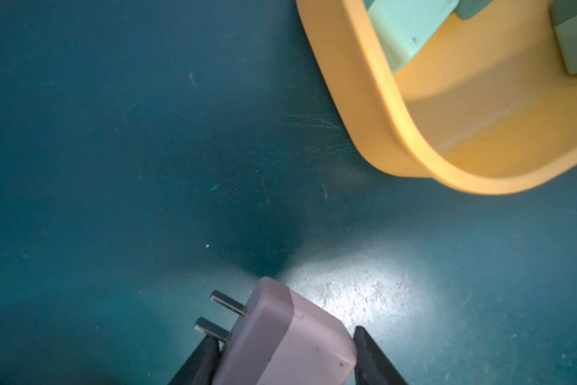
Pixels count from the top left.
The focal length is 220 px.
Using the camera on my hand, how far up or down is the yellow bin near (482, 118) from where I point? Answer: Jog 0.072 meters up.
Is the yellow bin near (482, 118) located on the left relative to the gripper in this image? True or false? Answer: False
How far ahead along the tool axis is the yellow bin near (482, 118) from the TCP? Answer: About 0.087 meters along the axis.
